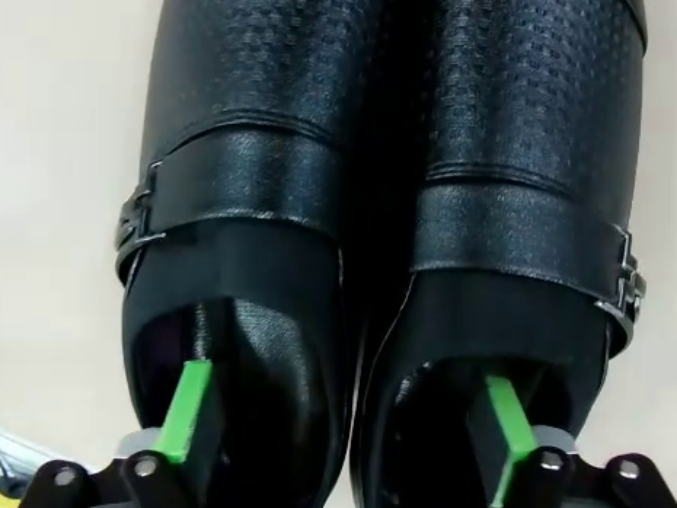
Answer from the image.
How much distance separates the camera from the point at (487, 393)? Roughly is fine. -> 12 centimetres
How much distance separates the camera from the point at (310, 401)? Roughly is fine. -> 13 centimetres
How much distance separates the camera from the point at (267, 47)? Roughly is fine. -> 12 centimetres
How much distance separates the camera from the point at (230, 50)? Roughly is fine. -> 12 centimetres
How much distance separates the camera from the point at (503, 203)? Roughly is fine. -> 11 centimetres
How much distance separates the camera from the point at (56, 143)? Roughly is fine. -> 20 centimetres
